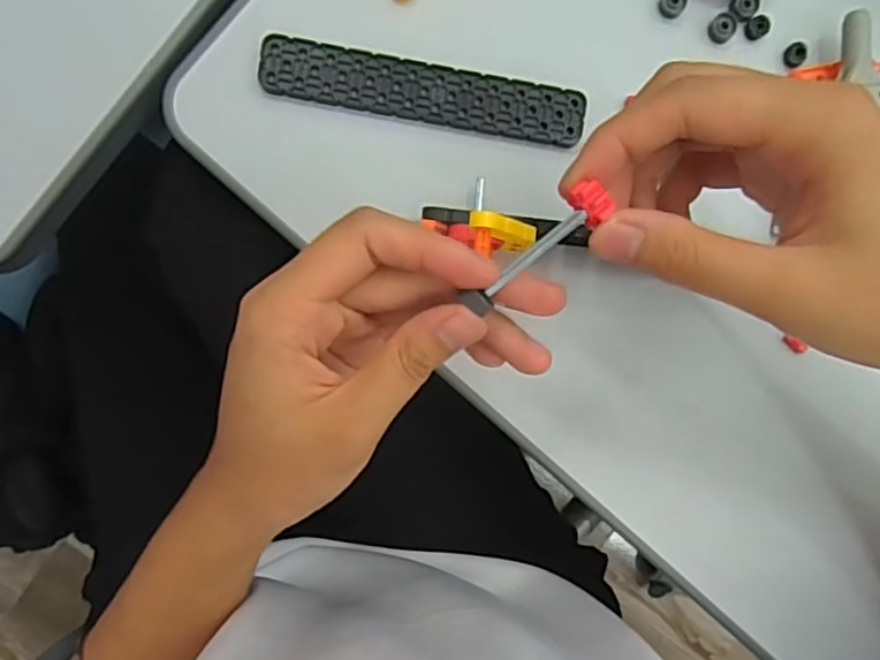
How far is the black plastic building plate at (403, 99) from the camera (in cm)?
31.7
